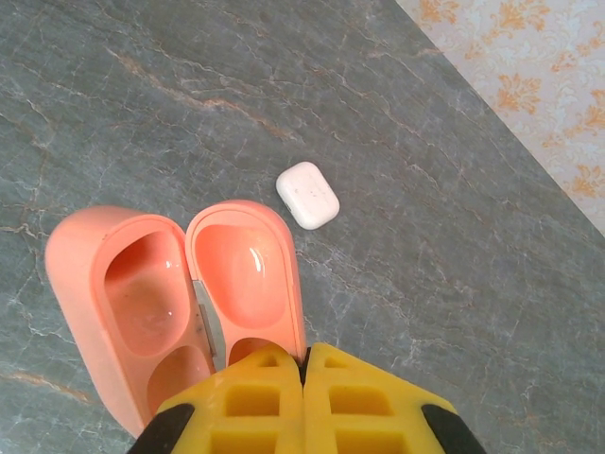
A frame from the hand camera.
[INFO] lens-to-spot at (x=35, y=352) distance: 10 inches
[INFO] range offset the spot at (x=178, y=27) behind the spot at (x=224, y=392): 11 inches
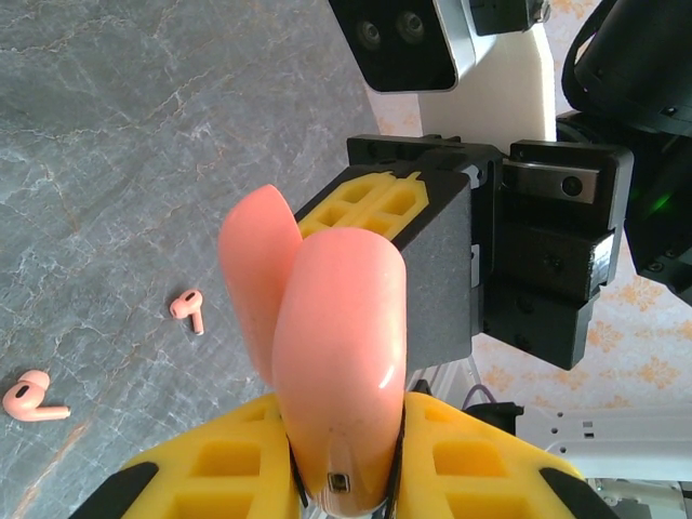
[INFO] lens-to-spot at (x=97, y=31) distance: 11 inches
[INFO] range offset the spot at (x=28, y=80) behind the spot at (x=444, y=436): 7 inches
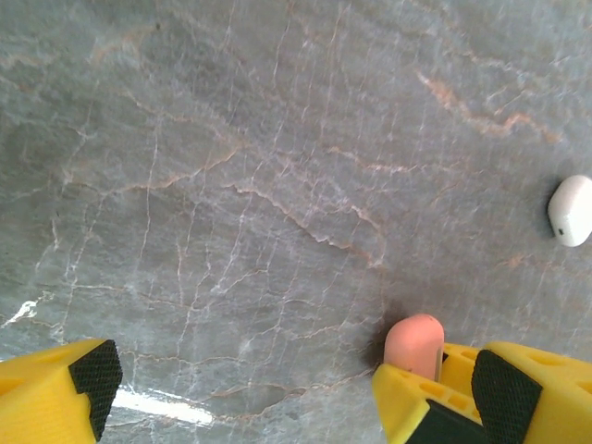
[INFO] lens-to-spot at (x=511, y=166) distance: 10 inches
[INFO] range offset the spot at (x=496, y=146) behind the spot at (x=219, y=393): 3 inches
